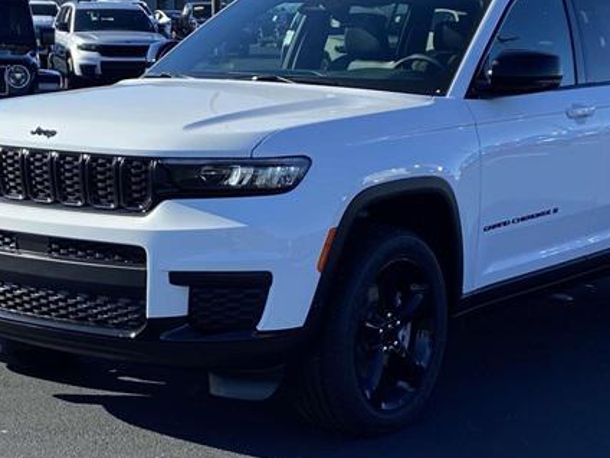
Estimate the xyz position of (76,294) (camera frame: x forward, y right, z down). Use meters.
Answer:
(4.36, -0.86, 0.25)

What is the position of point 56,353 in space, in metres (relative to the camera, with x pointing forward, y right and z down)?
(5.42, -1.16, 0.58)

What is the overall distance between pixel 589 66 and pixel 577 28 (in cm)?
22

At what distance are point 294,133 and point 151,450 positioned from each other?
143 cm

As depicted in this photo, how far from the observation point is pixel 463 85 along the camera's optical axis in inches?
204

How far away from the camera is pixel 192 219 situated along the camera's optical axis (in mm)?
4162

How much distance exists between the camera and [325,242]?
4.34 metres

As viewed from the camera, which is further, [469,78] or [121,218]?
[469,78]

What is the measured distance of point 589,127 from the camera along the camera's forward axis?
586cm

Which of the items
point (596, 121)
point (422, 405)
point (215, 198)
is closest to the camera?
point (215, 198)

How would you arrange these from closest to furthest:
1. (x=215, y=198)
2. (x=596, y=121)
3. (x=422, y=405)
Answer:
(x=215, y=198), (x=422, y=405), (x=596, y=121)

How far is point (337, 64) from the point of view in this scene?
5.64m

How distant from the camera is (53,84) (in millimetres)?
13091

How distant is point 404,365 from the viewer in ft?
16.5

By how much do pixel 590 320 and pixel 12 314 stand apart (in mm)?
3844

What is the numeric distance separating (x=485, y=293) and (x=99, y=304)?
1914 mm

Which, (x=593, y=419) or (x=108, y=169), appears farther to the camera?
(x=593, y=419)

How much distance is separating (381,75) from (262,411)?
165 cm

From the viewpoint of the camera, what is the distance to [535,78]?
5.16 meters

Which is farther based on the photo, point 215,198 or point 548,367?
point 548,367

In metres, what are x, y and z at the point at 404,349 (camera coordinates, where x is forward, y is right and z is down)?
(4.96, 0.43, 0.52)

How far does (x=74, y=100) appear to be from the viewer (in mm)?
5075

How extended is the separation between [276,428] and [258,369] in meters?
0.71
